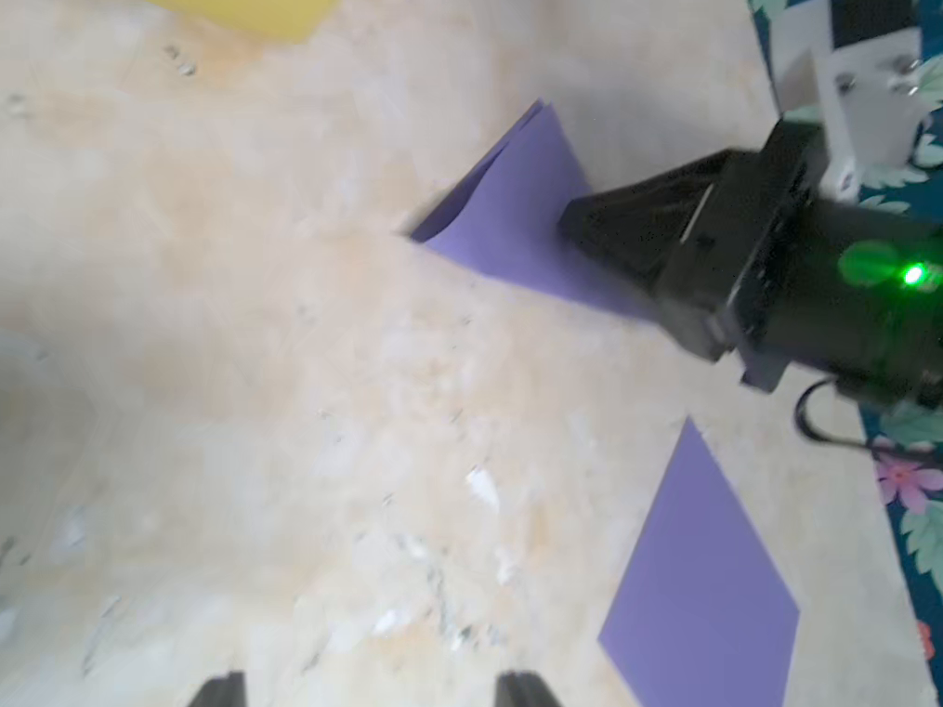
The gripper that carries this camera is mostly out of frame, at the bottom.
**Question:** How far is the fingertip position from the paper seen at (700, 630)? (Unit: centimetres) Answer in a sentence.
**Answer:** The paper seen at (700, 630) is 28.2 centimetres away.

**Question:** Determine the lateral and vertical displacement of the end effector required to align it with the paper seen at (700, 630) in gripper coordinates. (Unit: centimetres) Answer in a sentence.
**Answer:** The gripper should go 15.9 centimetres to the right and 17.1 centimetres down.

